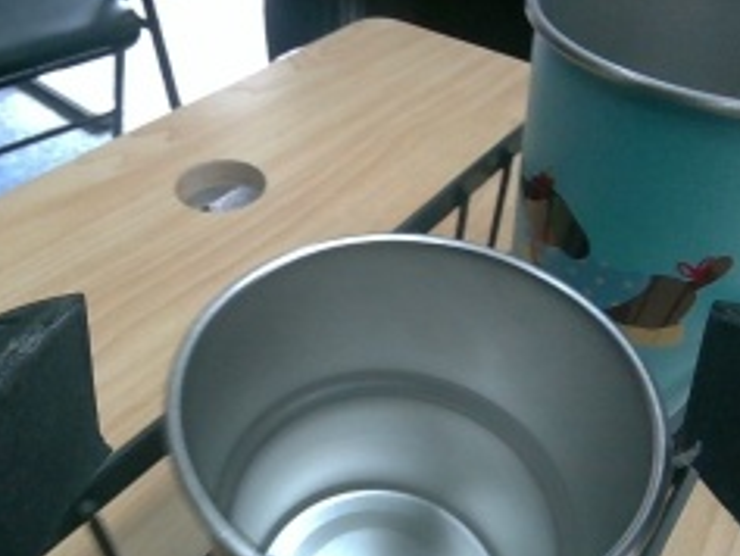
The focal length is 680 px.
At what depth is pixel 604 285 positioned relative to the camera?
164mm

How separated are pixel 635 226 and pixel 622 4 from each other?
70mm

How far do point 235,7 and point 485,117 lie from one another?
1.903m

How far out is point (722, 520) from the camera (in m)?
0.236

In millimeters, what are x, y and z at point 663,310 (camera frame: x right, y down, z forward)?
(69, 8, 163)

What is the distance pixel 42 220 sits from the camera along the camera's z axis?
0.344m

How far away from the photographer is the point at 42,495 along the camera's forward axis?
7.6 centimetres

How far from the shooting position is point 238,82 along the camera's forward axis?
0.462m

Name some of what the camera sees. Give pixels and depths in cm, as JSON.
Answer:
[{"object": "teal cup", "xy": [697, 170], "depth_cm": 13.4}]

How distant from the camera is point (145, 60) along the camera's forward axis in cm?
179.8

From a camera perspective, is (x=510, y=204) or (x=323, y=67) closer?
(x=510, y=204)

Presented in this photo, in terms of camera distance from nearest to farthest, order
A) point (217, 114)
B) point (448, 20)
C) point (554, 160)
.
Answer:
1. point (554, 160)
2. point (217, 114)
3. point (448, 20)

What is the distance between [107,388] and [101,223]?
0.112 metres

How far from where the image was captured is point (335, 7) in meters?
1.455

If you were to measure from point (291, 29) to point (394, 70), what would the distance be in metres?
1.149

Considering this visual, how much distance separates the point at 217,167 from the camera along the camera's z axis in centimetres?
38.9

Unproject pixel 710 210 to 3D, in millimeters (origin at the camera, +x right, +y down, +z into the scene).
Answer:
(68, -13, 141)

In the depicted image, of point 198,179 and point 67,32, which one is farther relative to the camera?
point 67,32
